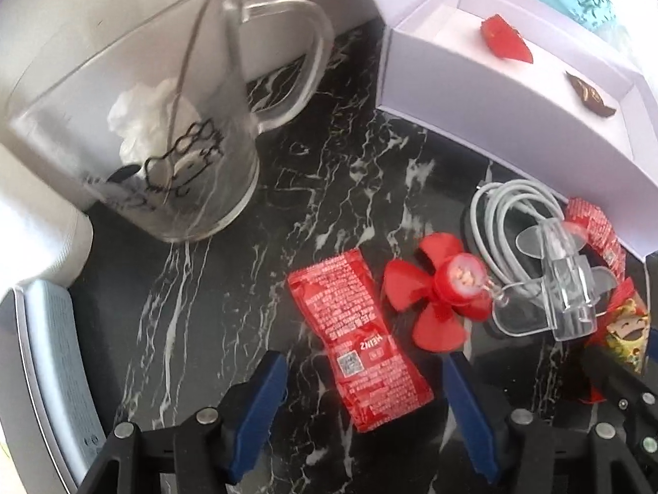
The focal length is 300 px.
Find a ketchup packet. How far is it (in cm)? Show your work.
Position in the image: (358, 338)
Edges: (323, 261), (397, 418)
Size in the image = √((397 − 323)² + (418 − 261)²) = 174 px
Physical size ≈ 7.4 cm
Depth = focal length × physical size ÷ size in the image = 300 × 7.4 ÷ 174 = 12.8 cm
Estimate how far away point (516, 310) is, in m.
0.131
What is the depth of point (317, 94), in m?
0.169
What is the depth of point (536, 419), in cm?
6.9
